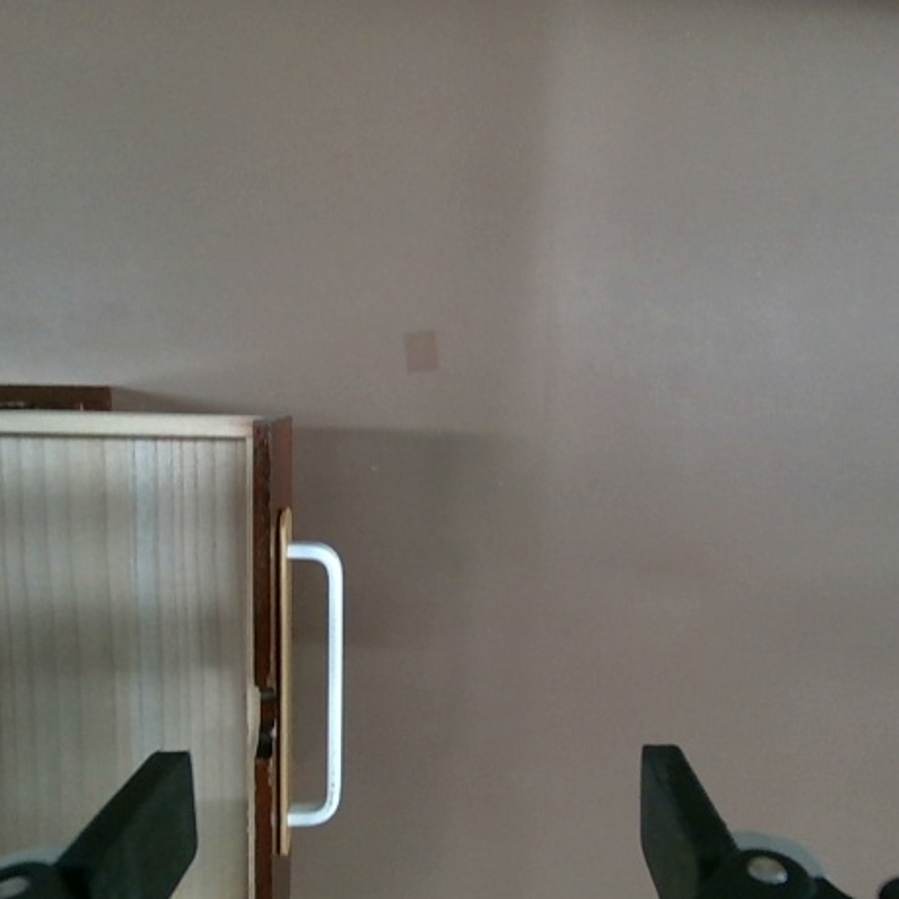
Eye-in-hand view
Relative to the gripper, where exactly is the white loop handle: left/right, above/below, ahead/behind? Use a full sentence.
The end effector reaches the white loop handle with its fingertips after moving 8.5 cm to the left, 19.1 cm down and 25.9 cm forward.

